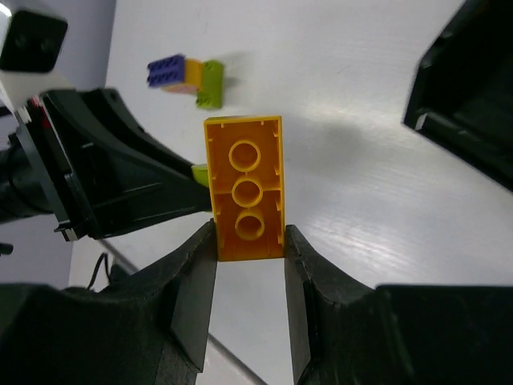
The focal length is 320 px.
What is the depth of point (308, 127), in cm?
35.3
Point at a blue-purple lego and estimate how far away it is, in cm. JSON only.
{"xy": [166, 71], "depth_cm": 37.5}
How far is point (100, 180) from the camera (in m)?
0.211
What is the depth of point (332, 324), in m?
0.049
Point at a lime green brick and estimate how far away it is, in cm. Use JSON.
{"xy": [209, 99], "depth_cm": 42.5}
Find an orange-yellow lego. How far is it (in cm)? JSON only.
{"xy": [244, 147], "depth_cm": 13.5}
